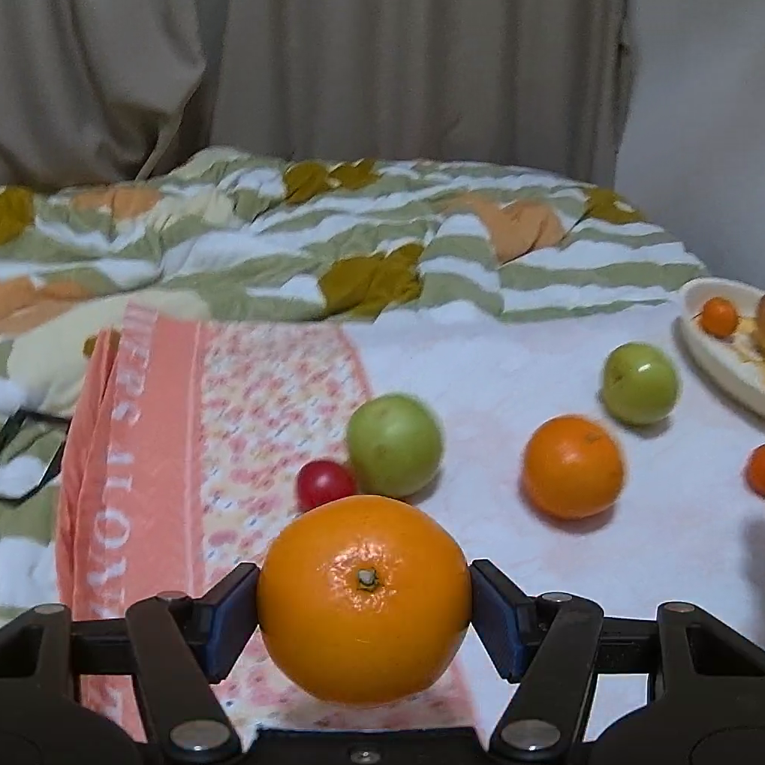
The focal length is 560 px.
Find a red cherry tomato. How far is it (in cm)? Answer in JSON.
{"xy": [324, 480], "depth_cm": 28.1}
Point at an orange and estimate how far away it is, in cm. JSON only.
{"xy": [365, 588], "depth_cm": 12.7}
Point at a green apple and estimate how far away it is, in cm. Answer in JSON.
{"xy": [641, 386], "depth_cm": 32.3}
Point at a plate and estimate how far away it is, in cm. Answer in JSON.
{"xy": [762, 399], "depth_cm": 33.9}
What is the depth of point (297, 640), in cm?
12.8
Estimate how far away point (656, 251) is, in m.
0.945
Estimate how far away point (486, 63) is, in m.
1.207
